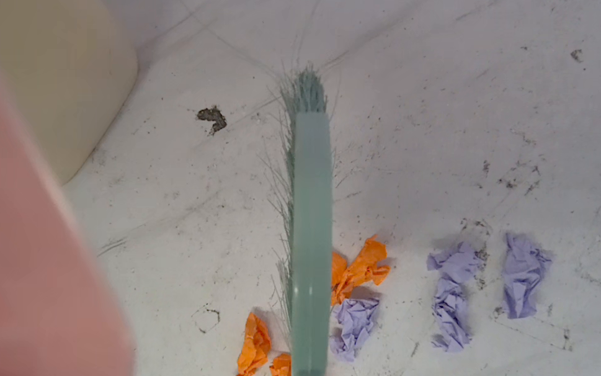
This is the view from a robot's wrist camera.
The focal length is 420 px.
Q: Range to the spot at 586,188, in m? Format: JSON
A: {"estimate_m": 0.30}
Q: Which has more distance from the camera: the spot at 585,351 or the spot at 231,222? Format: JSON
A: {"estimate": "spot at 231,222"}
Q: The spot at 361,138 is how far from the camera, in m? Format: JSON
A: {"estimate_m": 0.35}
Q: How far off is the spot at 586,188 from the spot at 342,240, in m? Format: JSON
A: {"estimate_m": 0.18}
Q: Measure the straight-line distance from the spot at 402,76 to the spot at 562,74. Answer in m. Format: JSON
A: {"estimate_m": 0.12}
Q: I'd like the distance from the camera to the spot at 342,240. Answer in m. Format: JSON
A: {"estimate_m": 0.33}
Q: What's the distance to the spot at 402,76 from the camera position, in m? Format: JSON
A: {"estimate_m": 0.36}
